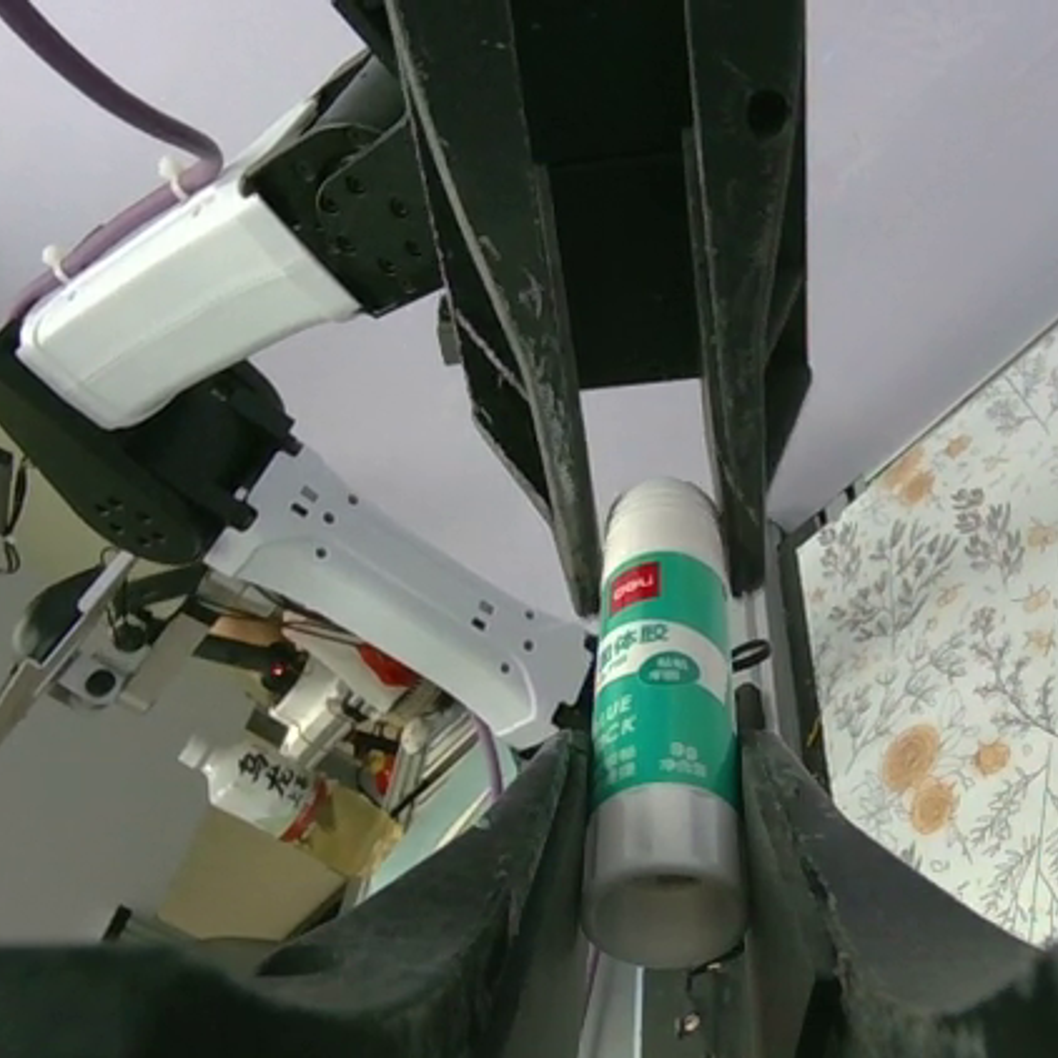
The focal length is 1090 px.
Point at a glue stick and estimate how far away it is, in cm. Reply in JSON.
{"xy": [665, 871], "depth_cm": 11.9}
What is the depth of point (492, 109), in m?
0.182
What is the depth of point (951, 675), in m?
0.591
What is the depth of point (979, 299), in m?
0.791
